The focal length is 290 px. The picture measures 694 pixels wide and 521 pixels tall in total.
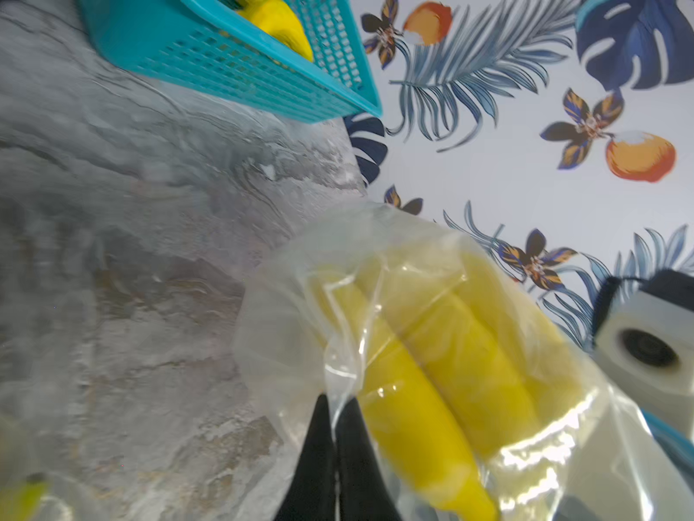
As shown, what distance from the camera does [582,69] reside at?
0.469 m

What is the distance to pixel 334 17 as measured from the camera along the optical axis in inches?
16.06

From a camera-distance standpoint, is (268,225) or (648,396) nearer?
(648,396)

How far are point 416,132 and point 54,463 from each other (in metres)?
0.634

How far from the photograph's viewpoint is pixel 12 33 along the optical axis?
14.8cm

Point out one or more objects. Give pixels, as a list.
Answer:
- banana (448, 361)

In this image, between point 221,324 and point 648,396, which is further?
point 221,324

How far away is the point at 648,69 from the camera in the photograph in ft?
1.443

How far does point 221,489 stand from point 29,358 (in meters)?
0.135

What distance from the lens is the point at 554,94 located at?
49.1 cm

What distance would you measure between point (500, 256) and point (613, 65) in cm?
33.0

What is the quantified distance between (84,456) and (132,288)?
0.262ft

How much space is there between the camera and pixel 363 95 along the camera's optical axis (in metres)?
0.411

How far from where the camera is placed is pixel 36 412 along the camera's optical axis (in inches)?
5.17

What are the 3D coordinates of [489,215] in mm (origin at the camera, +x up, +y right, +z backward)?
(84, 281, -579)

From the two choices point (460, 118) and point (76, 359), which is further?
point (460, 118)

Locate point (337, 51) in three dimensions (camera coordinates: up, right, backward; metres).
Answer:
(0.289, -0.014, -0.415)

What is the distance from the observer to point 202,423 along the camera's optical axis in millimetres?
196
